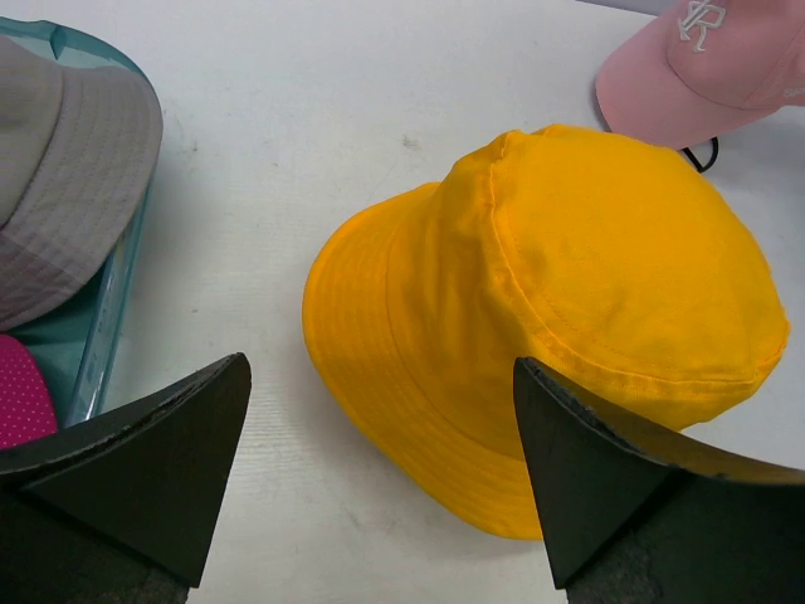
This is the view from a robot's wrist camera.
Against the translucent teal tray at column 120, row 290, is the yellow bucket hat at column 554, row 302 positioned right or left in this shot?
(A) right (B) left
(A) right
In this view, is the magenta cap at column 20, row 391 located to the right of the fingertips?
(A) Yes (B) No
(B) No
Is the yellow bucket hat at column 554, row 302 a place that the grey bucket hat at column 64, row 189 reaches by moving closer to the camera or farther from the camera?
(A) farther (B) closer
(B) closer
